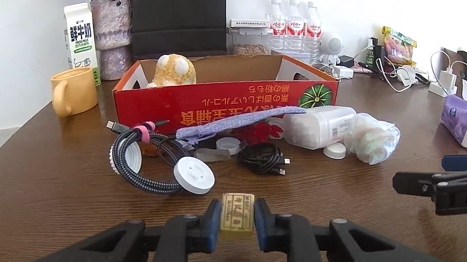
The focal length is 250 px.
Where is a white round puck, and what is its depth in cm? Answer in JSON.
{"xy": [194, 175], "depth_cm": 23.4}
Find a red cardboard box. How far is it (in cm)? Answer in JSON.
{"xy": [206, 102], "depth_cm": 33.0}
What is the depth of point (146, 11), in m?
0.571
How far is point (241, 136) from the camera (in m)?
0.302
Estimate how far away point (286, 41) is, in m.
0.729
